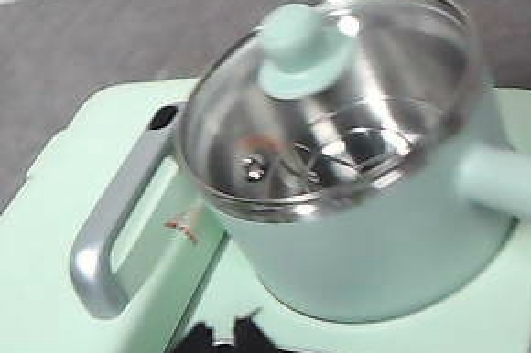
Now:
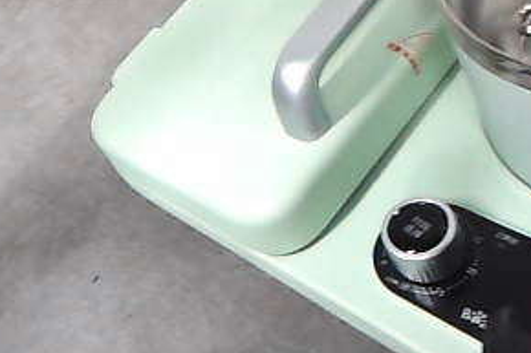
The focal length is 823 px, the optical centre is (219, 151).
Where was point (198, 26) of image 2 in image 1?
[2, 248]
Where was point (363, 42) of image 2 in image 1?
[145, 227]
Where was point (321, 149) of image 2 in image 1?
[124, 322]
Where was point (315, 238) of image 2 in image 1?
out of view
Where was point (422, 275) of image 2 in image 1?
out of view
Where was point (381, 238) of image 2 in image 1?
out of view
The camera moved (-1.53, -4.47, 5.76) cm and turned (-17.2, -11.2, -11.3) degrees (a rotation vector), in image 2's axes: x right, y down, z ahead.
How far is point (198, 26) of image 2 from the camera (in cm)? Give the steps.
In image 1: (2, 248)
Lens distortion: small
Corrected for the turn = (2, 248) rotated by (17.2, 11.2, 11.3) degrees = (176, -28)
Disparity in y = -28 − 26 = -54 px
Pixels from centre = -28 − 151 = -179 px
Depth = (focal length × move down − pixels from centre × move ahead) ÷ disparity = (823 × (-4.47) − (-179) × 5.76) ÷ (-54) = (-3678.81 − (-1031.04)) ÷ (-54) = -2647.77 ÷ (-54) = 49.0 cm
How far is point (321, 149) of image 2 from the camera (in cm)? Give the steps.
In image 1: (124, 322)
Lens distortion: small
Corrected for the turn = (124, 322) rotated by (17.2, 11.2, 11.3) degrees = (279, 67)
Disparity in y = 67 − 149 = -82 px
Pixels from centre = 67 − 151 = -84 px
Depth = (focal length × move down − pixels from centre × move ahead) ÷ disparity = (823 × (-4.47) − (-84) × 5.76) ÷ (-82) = (-3678.81 − (-483.84)) ÷ (-82) = -3194.97 ÷ (-82) = 39.0 cm
